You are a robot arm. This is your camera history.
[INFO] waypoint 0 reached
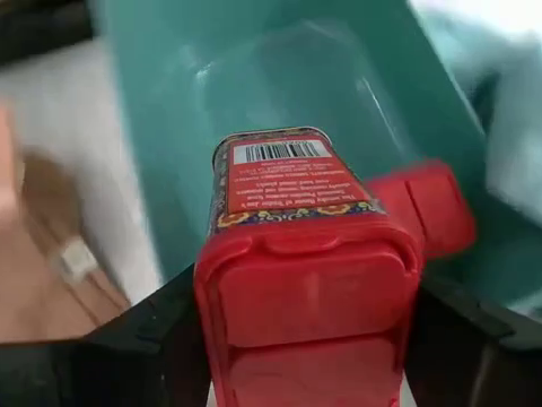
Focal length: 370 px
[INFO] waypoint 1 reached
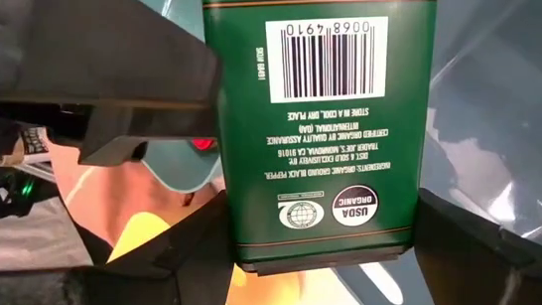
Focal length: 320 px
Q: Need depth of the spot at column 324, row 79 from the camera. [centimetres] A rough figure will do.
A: It's about 8 cm away.
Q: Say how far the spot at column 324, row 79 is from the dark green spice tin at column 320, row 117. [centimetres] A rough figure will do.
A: Best guess: 1 cm.
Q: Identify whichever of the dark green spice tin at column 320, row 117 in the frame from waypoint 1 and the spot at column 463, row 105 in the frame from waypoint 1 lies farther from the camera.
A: The spot at column 463, row 105 in the frame from waypoint 1 lies farther out.
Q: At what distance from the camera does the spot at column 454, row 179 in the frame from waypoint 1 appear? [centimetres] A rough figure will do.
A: Close to 26 cm.
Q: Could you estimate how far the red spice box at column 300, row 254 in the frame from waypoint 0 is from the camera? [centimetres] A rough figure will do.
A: It's about 7 cm away.
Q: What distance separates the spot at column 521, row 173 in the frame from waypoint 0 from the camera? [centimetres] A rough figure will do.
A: I'd estimate 16 cm.
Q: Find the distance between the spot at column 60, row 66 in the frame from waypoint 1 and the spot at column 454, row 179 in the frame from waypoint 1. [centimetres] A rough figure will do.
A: Estimated: 28 cm.
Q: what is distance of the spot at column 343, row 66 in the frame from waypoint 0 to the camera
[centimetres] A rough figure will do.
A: About 30 cm from the camera.
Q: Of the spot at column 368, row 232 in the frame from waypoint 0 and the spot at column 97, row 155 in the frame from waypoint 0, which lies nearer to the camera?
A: The spot at column 368, row 232 in the frame from waypoint 0 sits closer.
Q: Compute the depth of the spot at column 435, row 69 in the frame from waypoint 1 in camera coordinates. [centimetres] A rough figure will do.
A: It's roughly 26 cm from the lens.
